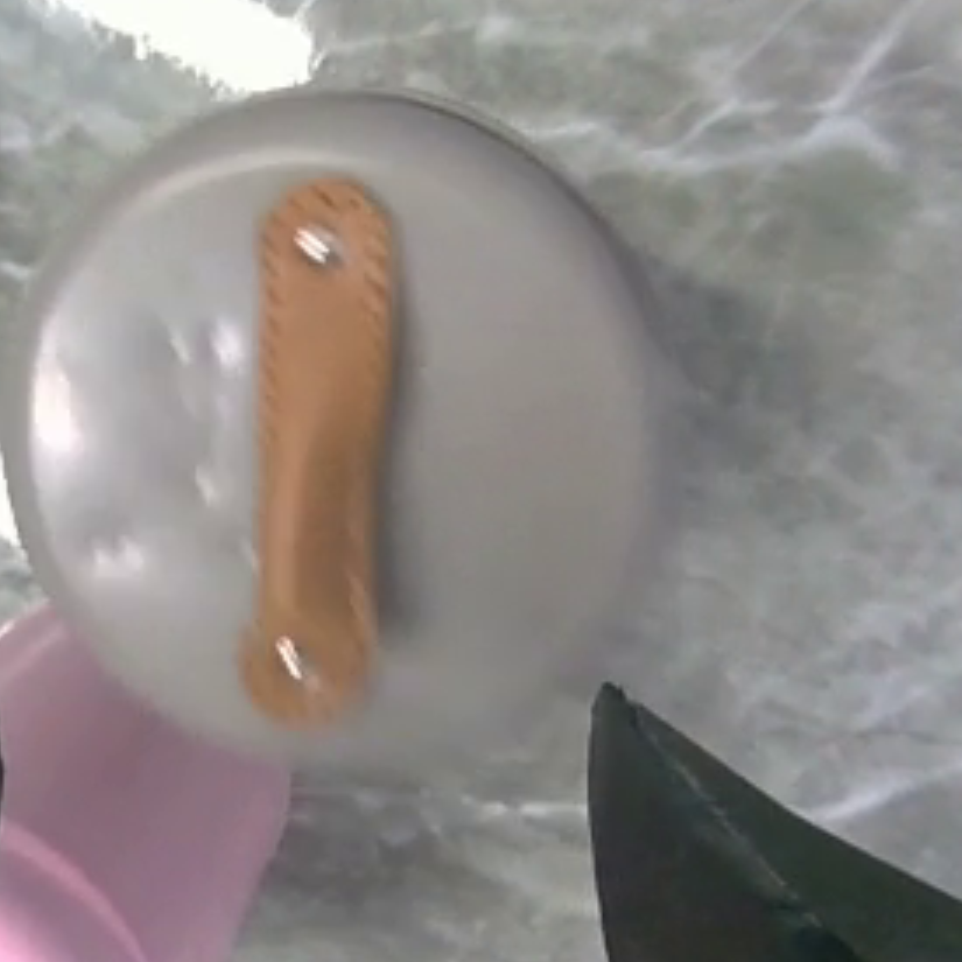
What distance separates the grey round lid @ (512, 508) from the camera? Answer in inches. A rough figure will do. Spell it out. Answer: Eight inches
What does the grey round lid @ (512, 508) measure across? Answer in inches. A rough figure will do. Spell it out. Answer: Four inches
